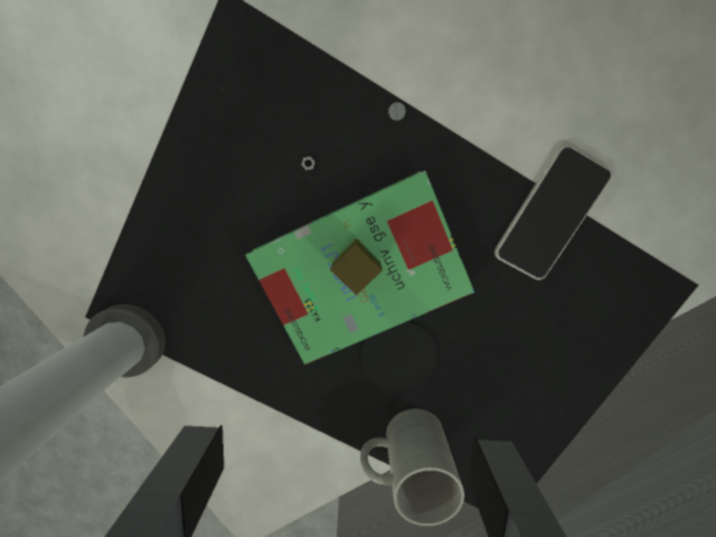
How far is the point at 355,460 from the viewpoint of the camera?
0.508 meters

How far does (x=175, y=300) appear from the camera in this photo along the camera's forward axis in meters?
0.453

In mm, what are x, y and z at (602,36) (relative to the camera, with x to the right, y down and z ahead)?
(255, -242, 386)

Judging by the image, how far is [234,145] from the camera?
41.1cm

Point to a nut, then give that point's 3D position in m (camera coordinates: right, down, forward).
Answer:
(304,160), at (-0.059, -0.119, 0.408)

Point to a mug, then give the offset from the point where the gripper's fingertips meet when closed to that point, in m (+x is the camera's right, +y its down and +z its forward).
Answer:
[414, 454], offset (0.066, 0.147, 0.290)

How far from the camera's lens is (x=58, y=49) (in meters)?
0.388

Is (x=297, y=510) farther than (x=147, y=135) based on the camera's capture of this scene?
Yes

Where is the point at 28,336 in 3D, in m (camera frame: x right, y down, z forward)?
(-1.098, 0.226, 1.231)

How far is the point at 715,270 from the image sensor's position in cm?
44.5

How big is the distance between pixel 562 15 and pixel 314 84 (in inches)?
10.44

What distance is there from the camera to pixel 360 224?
40.0 cm

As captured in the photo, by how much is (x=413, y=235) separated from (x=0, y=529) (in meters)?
2.041

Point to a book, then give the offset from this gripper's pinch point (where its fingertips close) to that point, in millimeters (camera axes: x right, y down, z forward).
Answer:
(392, 299), offset (42, -25, 300)

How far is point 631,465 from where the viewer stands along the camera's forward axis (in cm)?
57.9

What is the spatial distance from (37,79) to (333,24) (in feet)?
1.057

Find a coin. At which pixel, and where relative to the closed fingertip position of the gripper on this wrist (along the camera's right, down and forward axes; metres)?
(397,111), offset (0.047, -0.231, 0.280)

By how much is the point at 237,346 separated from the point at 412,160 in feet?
1.019

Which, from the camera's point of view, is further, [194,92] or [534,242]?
[534,242]

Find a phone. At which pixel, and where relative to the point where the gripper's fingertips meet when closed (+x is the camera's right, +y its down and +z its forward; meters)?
(553, 212), offset (0.226, -0.125, 0.299)

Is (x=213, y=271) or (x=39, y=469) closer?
(x=213, y=271)

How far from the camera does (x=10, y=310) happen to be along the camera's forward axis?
120.9 cm

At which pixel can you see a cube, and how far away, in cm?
(356,266), 37.2 cm
